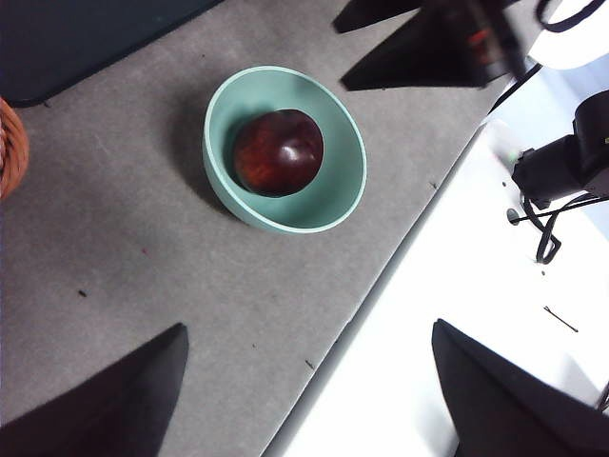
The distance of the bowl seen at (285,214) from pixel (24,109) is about 7 inches.
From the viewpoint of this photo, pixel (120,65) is 12 inches away.
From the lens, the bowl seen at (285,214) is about 13 inches away.
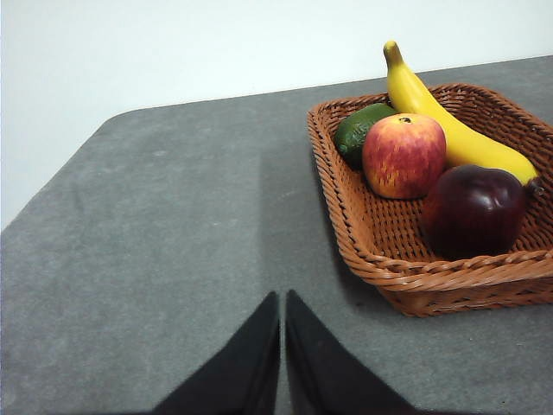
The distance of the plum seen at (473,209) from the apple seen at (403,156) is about 3 inches.
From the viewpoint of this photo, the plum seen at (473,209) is 10 inches away.
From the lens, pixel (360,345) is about 9 inches away.
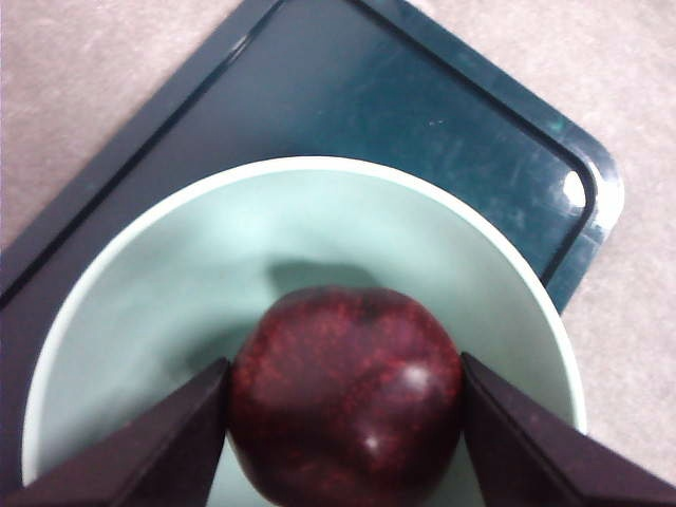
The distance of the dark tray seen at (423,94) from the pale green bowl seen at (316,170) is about 4 inches.
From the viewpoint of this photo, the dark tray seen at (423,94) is 7 inches away.
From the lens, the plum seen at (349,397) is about 4 inches away.
